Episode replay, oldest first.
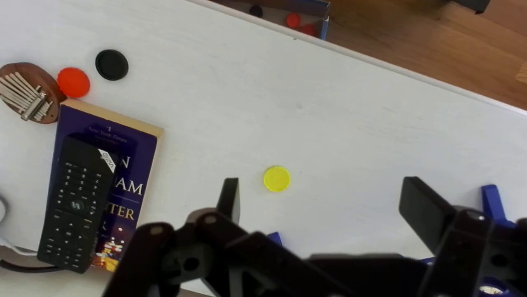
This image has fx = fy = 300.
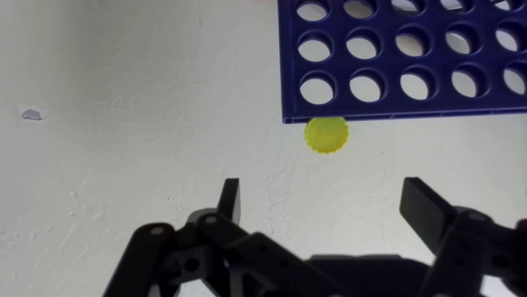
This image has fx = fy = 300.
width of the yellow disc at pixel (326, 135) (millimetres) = 31
